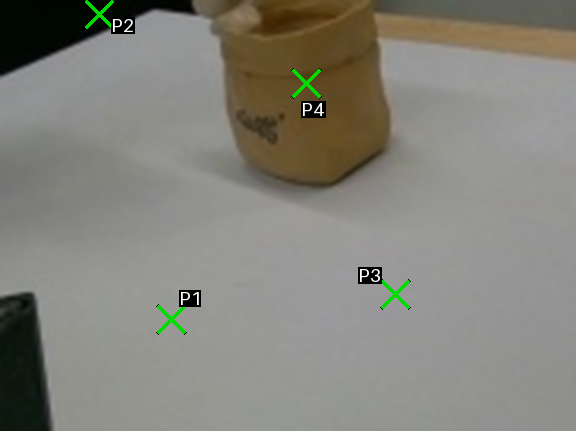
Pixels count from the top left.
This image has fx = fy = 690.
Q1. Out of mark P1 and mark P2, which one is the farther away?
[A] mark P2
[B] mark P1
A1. A

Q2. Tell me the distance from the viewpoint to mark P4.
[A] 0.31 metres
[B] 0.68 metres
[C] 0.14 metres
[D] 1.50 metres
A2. A

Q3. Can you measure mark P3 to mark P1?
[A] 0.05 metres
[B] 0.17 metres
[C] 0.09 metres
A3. C

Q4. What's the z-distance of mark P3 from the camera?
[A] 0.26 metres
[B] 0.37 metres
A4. A

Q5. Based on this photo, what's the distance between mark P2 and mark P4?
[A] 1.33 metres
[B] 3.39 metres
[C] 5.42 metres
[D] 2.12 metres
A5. A

